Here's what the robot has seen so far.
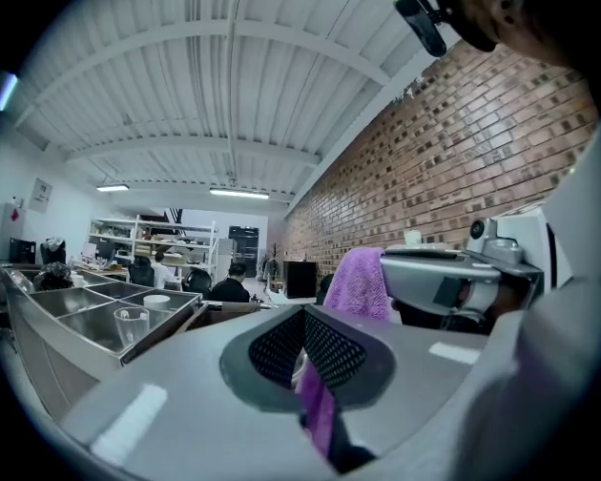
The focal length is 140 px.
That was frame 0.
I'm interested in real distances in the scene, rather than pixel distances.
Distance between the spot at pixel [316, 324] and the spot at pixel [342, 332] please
Approximately 2.6 cm.
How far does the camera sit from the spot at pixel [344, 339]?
Approximately 7.1 cm.
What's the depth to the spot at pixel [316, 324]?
Approximately 9.5 cm.
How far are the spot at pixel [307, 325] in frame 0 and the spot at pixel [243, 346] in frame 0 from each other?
Approximately 5.5 cm.
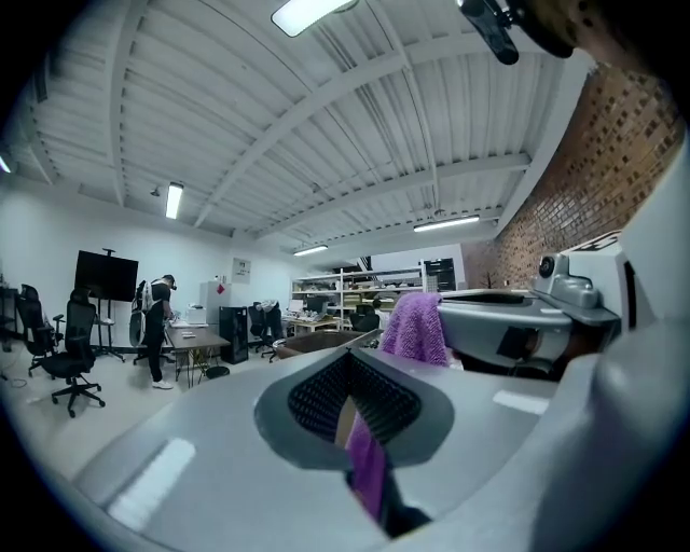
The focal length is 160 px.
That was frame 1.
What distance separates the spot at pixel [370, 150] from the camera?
Approximately 201.8 cm.
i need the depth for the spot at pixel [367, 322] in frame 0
Approximately 8.1 cm.
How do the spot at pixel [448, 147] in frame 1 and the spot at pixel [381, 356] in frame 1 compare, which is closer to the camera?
The spot at pixel [381, 356] in frame 1.
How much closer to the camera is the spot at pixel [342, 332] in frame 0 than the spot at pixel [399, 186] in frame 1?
244.1 cm.
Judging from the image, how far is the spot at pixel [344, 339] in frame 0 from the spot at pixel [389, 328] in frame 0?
Approximately 2.7 cm.
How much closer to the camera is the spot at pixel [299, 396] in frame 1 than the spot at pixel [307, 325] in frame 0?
4.0 cm.
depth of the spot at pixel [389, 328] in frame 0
Approximately 6.9 cm.
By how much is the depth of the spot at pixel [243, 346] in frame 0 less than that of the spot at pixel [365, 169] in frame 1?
229.4 cm.
